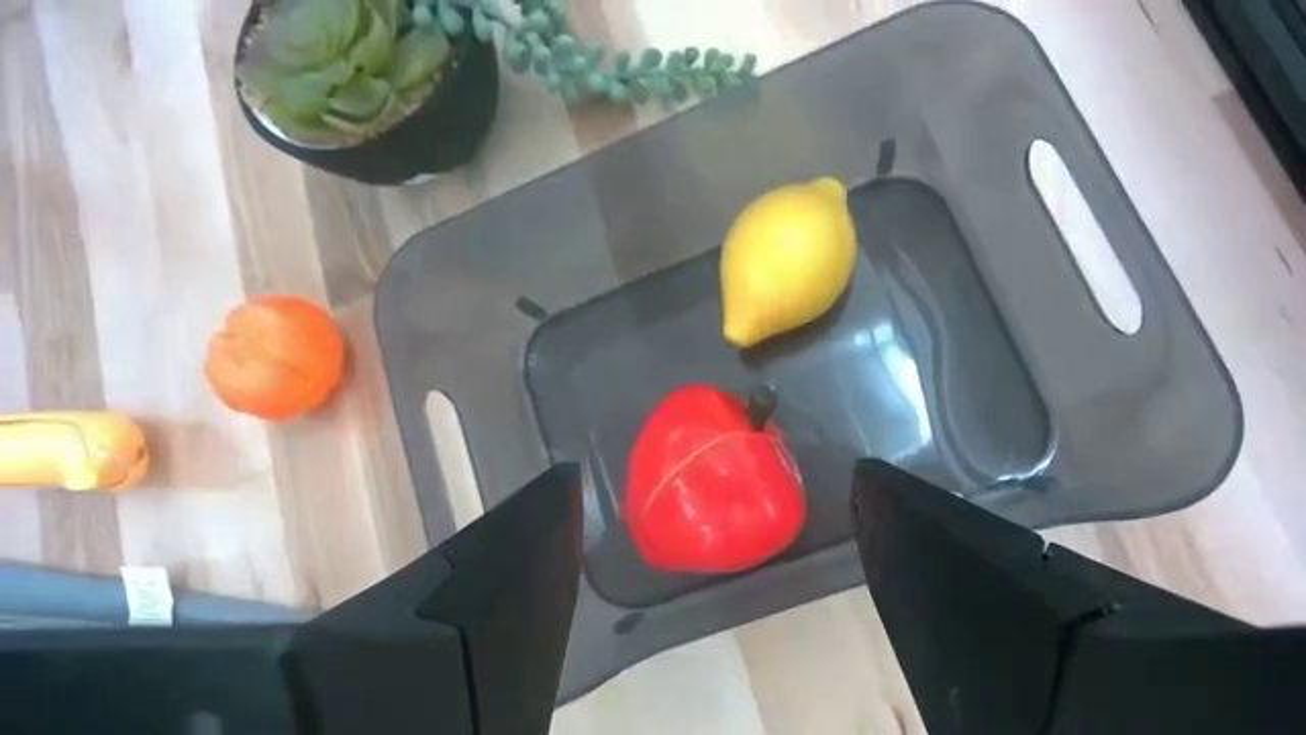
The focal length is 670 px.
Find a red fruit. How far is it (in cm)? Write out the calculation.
Position in the image: (713, 474)
Edge pixels: (714, 388), (714, 572)
Size in the image = 572 - 388 = 184 px
Actual size ≈ 5.6 cm
Distance = focal length · actual size / size in the image = 670 · 5.6 / 184 = 20.4 cm
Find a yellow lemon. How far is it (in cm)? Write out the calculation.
Position in the image: (790, 260)
Edge pixels: (769, 190), (799, 328)
Size in the image = √((799 - 769)² + (328 - 190)²) = 141 px
Actual size ≈ 4.7 cm
Distance = focal length · actual size / size in the image = 670 · 4.7 / 141 = 22.3 cm
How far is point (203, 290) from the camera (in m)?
0.32
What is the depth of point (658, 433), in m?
0.21
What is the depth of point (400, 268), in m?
0.20
